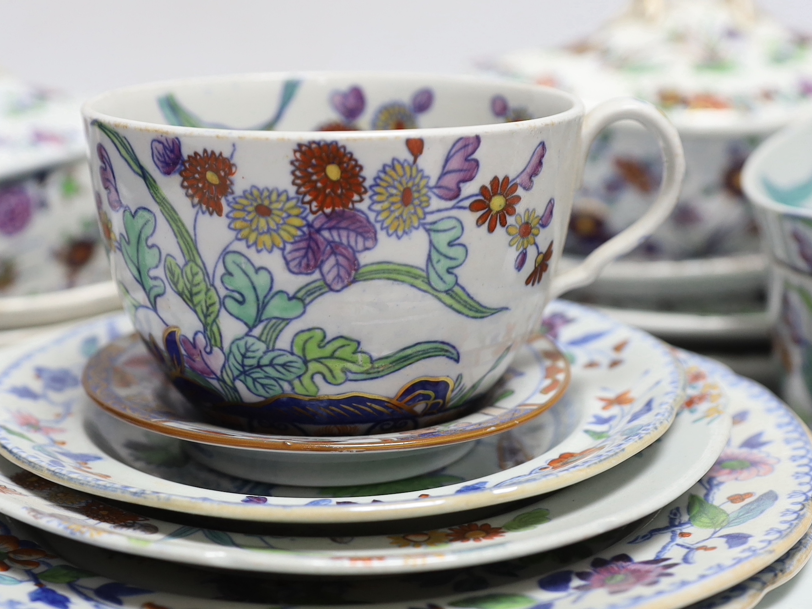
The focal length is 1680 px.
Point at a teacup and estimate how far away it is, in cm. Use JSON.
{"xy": [346, 237], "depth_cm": 33.3}
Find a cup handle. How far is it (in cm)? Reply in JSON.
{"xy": [655, 209], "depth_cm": 39.1}
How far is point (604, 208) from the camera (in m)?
0.521
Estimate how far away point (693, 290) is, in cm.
53.4
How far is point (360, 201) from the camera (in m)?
0.330
